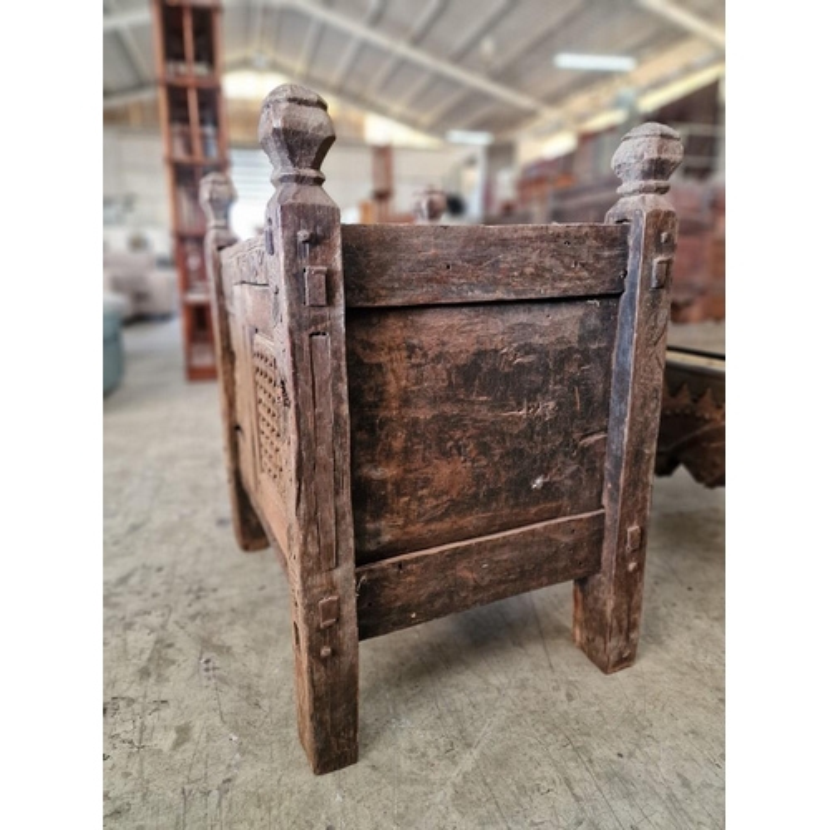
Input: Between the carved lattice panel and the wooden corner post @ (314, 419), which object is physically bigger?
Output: The wooden corner post is bigger in reality.
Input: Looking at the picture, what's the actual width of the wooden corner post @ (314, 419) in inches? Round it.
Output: roughly 3 inches
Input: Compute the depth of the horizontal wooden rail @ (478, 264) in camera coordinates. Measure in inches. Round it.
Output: 43 inches, roughly.
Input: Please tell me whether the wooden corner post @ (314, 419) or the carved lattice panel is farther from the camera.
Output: The carved lattice panel.
